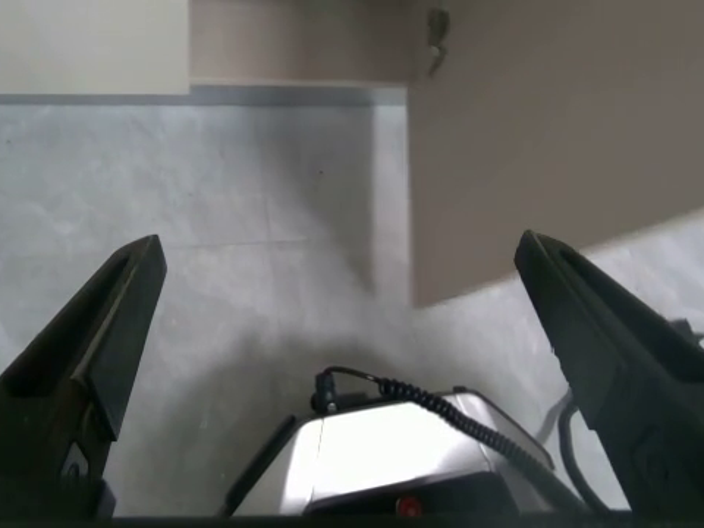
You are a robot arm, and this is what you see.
real distance the floor located at [206, 191] to point [440, 415]:
560 millimeters
farther target (point [255, 505], point [170, 245]):
Point [170, 245]
estimated depth of point [27, 153]:
768 millimeters
